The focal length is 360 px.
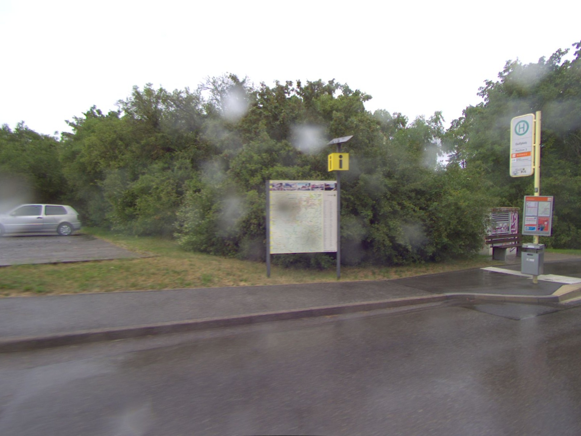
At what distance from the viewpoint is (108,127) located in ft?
54.3

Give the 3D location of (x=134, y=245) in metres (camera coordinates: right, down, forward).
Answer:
(-4.36, 0.74, 9.92)

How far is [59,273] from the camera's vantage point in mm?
6070

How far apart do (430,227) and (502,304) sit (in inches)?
148

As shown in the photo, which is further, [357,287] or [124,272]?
[357,287]

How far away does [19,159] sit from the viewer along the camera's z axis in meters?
22.0

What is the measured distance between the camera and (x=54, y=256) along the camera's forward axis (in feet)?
25.0

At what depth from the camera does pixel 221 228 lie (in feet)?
31.8

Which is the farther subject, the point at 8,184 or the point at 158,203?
the point at 8,184

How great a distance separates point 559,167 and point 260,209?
2229cm

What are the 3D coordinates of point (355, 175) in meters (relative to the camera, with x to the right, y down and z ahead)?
(1.88, -1.18, 10.38)

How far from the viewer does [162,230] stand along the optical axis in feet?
41.6

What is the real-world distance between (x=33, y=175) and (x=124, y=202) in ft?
38.4

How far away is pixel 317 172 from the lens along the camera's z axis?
9.78 m

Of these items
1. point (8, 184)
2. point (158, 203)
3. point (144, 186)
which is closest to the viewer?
point (158, 203)

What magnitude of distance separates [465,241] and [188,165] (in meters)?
9.82

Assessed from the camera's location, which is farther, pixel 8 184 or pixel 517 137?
pixel 8 184

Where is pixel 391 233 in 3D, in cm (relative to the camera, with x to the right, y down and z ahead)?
(250, 36, 888)

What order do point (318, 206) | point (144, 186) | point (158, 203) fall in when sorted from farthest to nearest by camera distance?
point (144, 186)
point (158, 203)
point (318, 206)

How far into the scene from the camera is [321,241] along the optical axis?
7853 millimetres

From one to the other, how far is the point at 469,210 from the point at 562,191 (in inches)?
518

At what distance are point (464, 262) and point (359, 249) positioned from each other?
3171 mm

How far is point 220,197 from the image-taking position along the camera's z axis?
988 cm
